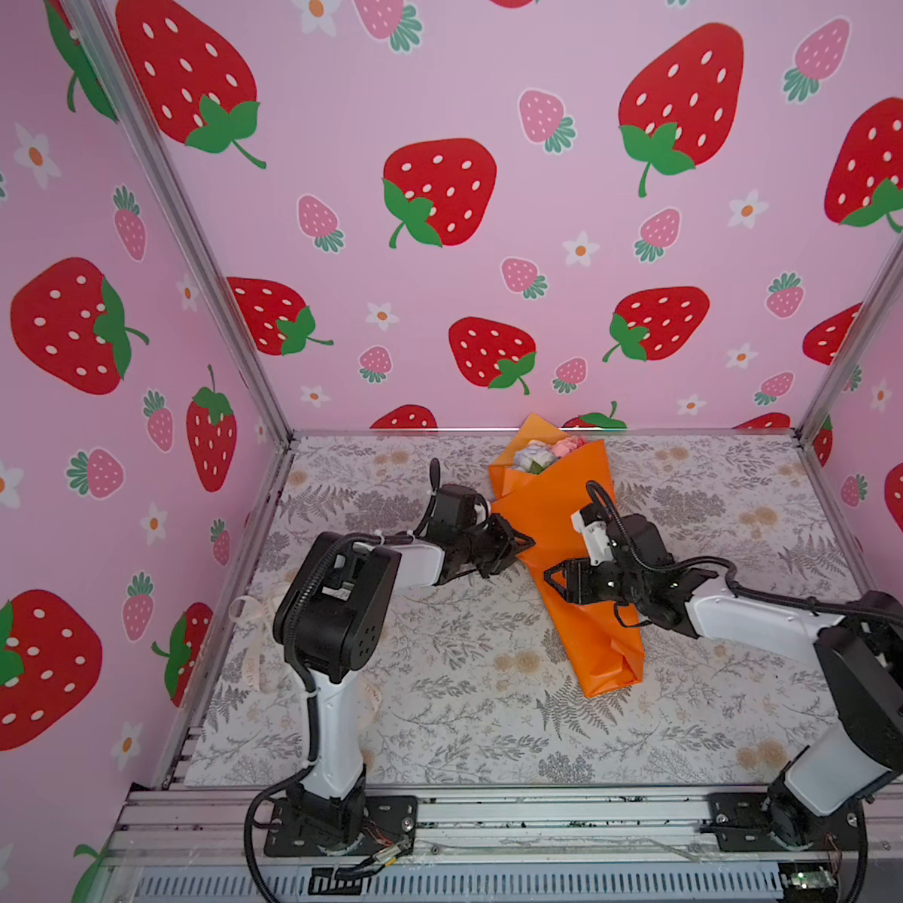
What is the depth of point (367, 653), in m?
0.571
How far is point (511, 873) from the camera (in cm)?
72.2
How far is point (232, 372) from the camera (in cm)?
109.5
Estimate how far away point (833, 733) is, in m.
0.542
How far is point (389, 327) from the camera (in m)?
1.077
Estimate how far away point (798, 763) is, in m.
0.624
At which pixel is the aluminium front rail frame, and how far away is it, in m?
(178, 842), 0.750 m
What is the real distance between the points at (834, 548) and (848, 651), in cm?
66.9
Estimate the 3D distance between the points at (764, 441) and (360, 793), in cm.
105.2
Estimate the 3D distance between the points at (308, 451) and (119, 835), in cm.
72.4
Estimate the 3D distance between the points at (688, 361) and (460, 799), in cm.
90.3
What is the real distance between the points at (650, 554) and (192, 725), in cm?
76.1
